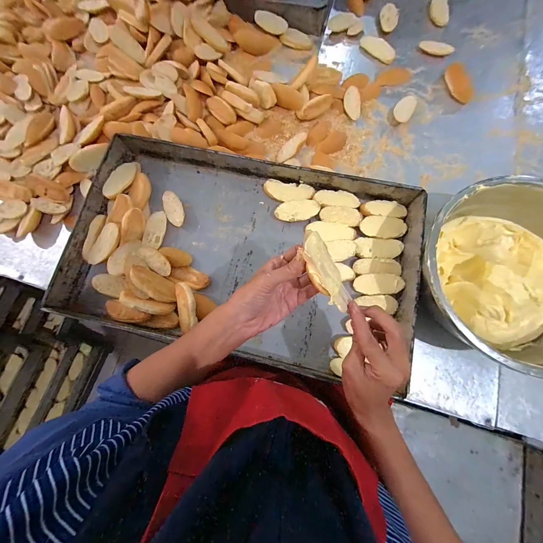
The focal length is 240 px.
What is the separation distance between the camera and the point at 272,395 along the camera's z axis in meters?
0.28

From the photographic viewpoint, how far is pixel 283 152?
0.53m

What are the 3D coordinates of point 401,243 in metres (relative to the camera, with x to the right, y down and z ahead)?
(0.251, -0.054, 0.470)

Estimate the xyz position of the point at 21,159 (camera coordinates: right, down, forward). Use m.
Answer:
(-0.512, -0.229, 0.501)

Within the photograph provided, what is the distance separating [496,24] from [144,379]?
3.496ft

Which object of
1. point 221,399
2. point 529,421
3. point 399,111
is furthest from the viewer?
point 399,111

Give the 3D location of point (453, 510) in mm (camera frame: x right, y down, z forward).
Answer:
(574, 751, 768)

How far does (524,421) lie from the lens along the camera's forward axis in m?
0.41

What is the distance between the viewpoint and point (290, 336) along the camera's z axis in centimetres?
45.0

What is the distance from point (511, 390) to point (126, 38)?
3.507 ft

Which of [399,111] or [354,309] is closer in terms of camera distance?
[354,309]

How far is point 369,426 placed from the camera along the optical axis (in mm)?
296

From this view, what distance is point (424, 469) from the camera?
2.656ft

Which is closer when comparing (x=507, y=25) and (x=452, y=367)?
(x=452, y=367)

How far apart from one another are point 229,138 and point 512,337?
645 mm

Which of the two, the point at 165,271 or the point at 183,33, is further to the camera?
the point at 183,33

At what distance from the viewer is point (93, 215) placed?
0.47m

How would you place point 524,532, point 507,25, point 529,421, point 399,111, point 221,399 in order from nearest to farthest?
point 221,399 → point 529,421 → point 399,111 → point 507,25 → point 524,532

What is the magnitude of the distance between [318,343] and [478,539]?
927 mm

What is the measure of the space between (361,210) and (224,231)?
11.07 inches

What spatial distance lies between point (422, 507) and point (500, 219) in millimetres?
476

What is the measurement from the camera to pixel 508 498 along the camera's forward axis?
30.68 inches

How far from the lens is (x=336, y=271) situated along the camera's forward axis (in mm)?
281
